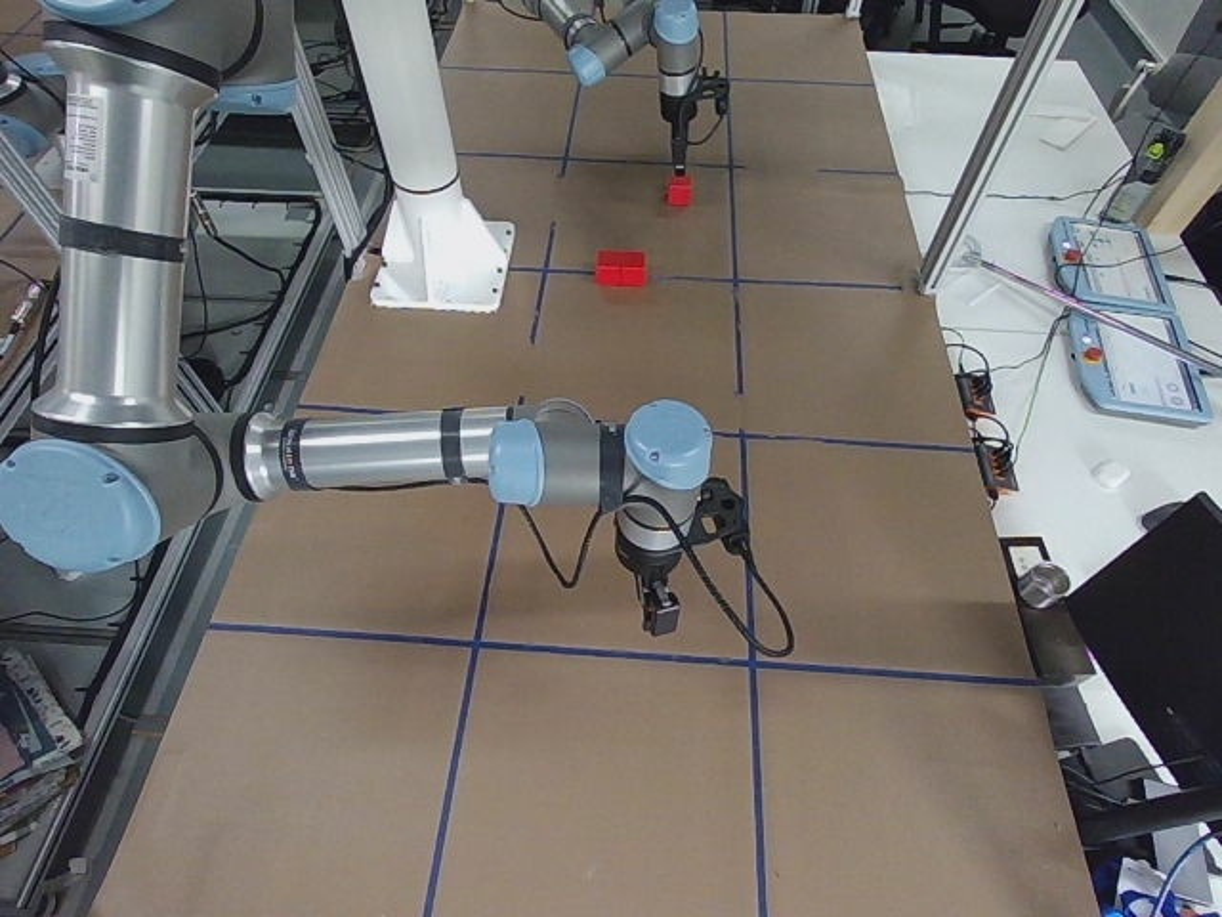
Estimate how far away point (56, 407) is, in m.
0.562
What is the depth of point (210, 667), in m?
1.004
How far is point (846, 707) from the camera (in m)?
0.974
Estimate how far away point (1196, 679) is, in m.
0.814
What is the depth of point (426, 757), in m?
0.937
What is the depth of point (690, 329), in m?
1.388
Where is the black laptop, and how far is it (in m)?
(1154, 619), 0.856 m
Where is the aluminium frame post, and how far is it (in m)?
(1049, 31), 1.018 m
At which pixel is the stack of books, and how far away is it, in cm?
(41, 751), 151.9 cm
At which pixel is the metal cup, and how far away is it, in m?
(1043, 583), 1.089 m
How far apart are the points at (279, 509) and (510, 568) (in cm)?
40.0
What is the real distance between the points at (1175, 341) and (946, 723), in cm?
103.1
